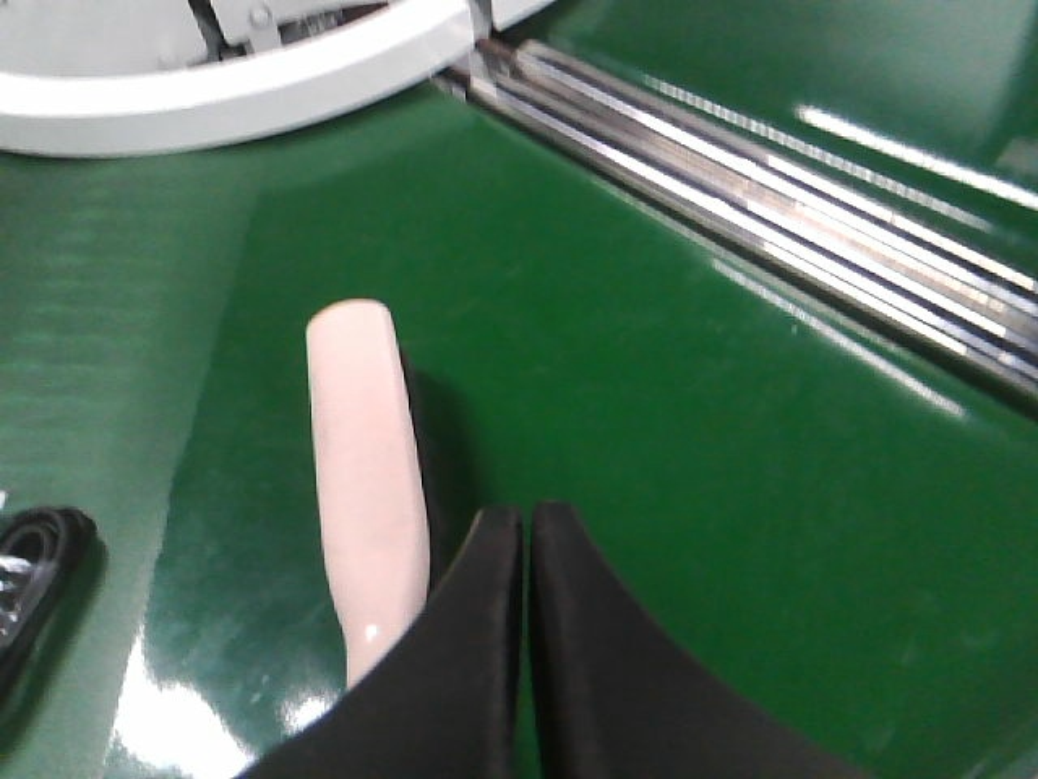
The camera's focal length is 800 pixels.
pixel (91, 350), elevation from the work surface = 0.000 m
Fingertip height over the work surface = 0.191 m
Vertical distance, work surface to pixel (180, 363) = 0.000 m
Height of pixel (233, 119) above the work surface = 0.021 m
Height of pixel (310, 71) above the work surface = 0.038 m
